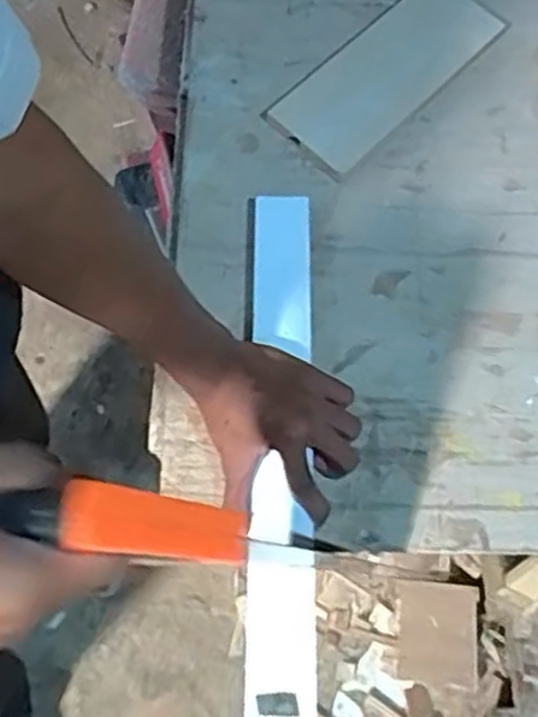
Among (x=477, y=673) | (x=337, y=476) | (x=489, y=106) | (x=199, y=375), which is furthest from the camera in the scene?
(x=477, y=673)

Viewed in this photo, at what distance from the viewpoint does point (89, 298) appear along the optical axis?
1.477 feet

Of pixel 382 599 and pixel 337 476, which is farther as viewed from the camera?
pixel 382 599

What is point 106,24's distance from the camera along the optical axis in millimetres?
1532

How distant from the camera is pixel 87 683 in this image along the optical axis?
4.014 feet

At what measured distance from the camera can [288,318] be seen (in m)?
0.638

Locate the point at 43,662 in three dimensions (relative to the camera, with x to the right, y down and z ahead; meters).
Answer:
(-0.325, 0.425, 1.231)

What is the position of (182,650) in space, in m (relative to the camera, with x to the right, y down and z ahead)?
(-0.125, 0.414, 1.237)

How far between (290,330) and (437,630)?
734mm

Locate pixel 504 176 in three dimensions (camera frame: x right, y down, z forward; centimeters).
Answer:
(22.2, -17.1, 68.7)

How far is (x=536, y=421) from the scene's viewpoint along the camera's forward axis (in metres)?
0.632

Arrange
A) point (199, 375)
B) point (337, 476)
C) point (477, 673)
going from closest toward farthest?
point (199, 375) < point (337, 476) < point (477, 673)

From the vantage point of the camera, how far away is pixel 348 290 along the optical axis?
0.658m

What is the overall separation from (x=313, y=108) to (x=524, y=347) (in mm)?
291

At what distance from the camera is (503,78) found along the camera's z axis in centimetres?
70.4

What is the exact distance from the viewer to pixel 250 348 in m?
0.606

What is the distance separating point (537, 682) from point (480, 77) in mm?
834

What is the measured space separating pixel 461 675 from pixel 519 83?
852mm

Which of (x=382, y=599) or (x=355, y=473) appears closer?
(x=355, y=473)

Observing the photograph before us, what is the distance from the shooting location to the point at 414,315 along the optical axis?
65.3 cm

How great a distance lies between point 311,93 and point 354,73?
48mm

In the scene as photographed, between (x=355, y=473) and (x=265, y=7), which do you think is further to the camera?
(x=265, y=7)

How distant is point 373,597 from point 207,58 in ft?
2.838
